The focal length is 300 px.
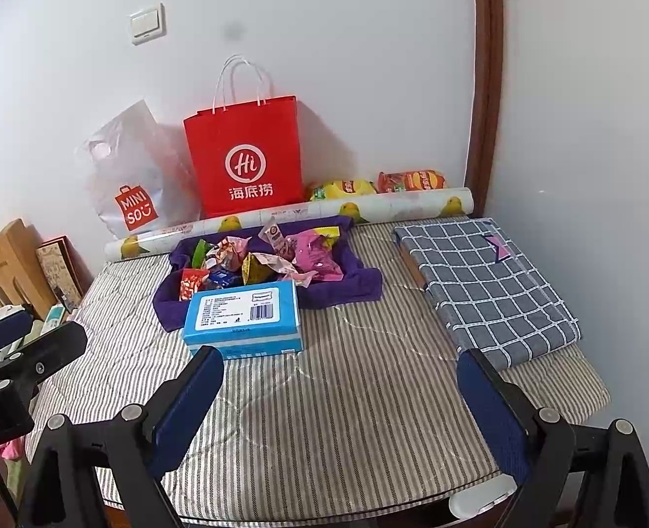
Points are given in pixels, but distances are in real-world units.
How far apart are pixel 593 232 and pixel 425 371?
0.411 metres

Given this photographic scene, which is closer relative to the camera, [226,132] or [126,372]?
[126,372]

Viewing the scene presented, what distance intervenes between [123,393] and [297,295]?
1.011 feet

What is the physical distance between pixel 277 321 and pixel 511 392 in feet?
1.030

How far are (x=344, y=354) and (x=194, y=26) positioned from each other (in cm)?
71.0

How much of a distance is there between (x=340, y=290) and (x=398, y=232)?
0.178 meters

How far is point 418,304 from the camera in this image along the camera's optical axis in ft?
1.481

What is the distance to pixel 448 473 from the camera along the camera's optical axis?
24.6 centimetres

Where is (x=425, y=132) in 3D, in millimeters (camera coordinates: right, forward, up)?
(253, 690, 335)

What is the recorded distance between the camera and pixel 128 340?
0.416 metres

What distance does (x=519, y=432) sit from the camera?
2.35 inches

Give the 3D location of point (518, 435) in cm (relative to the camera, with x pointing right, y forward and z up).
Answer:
(5.1, 5.9, -4.6)

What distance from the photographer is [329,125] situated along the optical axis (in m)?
0.659

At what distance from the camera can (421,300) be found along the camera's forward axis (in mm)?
456

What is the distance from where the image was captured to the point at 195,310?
0.389 metres

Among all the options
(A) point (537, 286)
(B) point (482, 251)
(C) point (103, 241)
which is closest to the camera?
(A) point (537, 286)

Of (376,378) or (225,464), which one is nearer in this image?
(225,464)

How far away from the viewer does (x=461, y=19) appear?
49.7 centimetres

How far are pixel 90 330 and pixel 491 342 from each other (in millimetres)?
668

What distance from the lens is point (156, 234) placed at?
1.912 ft

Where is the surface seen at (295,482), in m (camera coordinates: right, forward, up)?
(-0.033, 0.254, -0.226)

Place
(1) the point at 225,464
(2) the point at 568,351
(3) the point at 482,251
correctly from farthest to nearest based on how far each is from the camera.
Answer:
(3) the point at 482,251, (2) the point at 568,351, (1) the point at 225,464

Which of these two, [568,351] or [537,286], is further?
[537,286]
